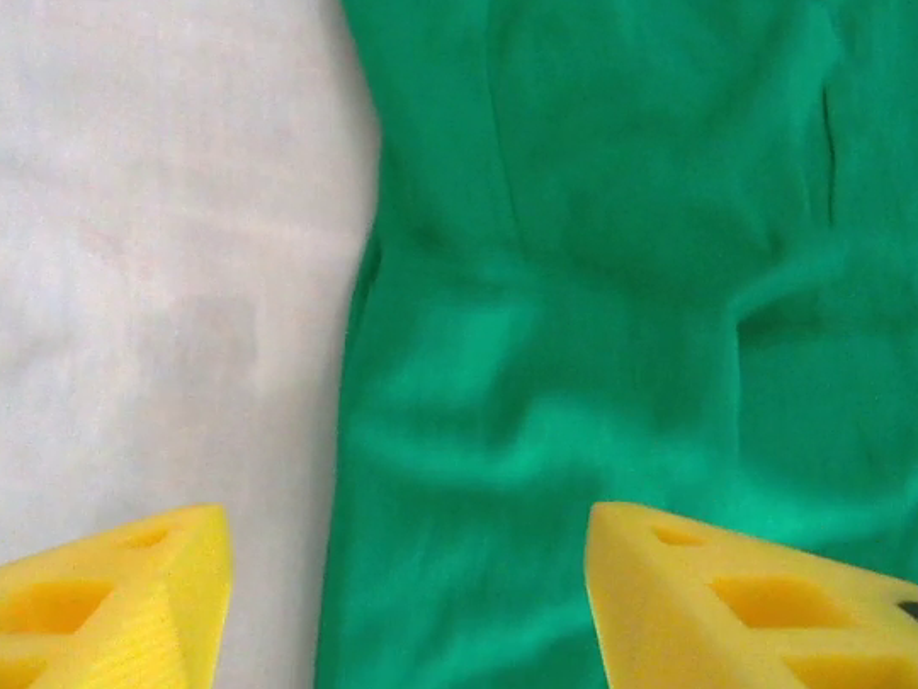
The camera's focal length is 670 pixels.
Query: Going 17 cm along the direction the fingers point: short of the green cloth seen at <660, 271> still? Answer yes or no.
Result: No
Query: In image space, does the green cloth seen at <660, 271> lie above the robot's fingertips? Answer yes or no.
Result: Yes.
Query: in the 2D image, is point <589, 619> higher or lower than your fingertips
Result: In the 2D image, point <589, 619> appears lower than the fingertips.
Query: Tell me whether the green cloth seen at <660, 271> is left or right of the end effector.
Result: From what I can see, right.
